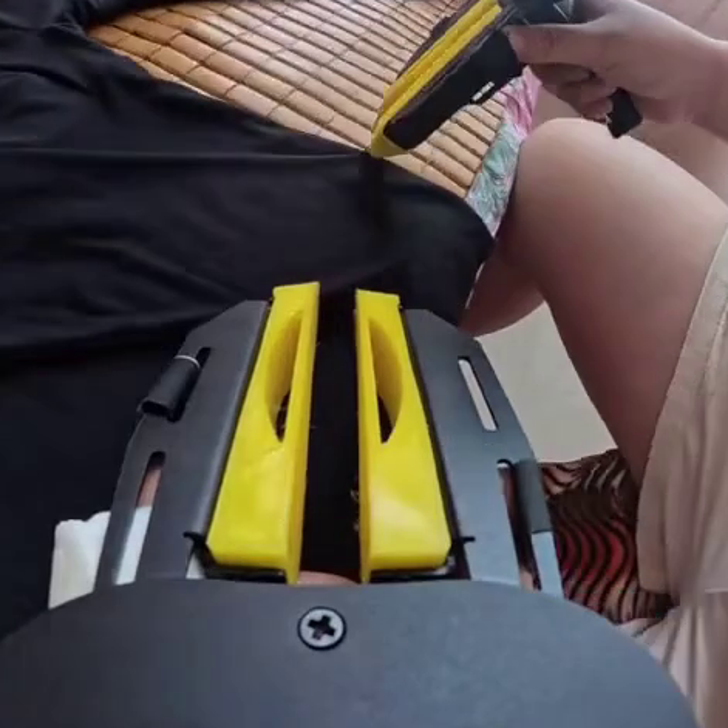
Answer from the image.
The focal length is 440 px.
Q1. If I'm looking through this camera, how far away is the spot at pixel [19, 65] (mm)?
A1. Depth: 228 millimeters.

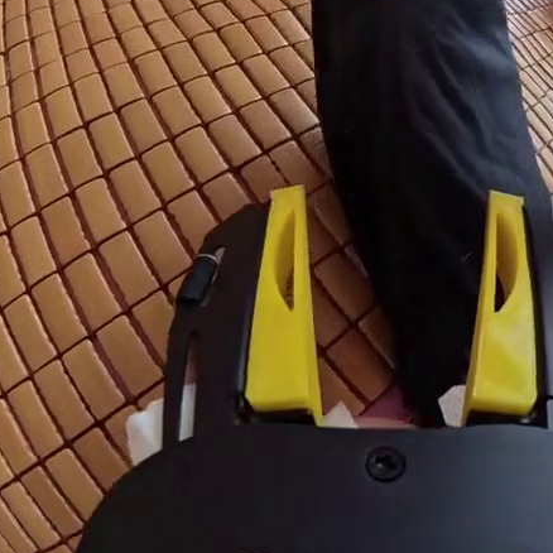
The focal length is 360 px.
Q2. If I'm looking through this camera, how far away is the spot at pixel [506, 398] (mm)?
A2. Depth: 58 millimeters.

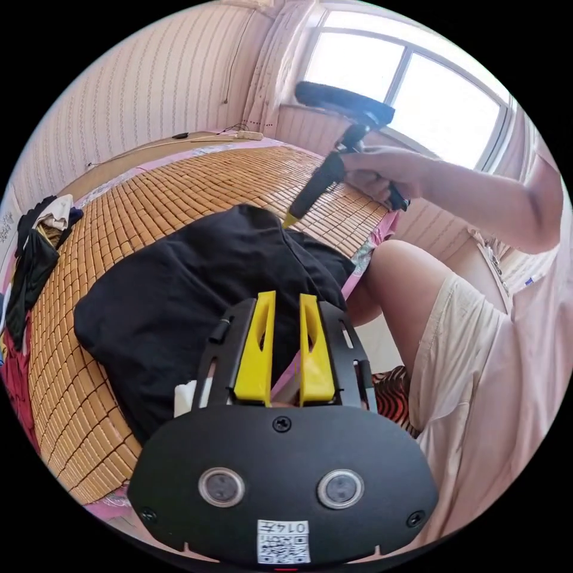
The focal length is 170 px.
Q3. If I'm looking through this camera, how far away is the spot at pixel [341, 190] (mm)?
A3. Depth: 612 millimeters.

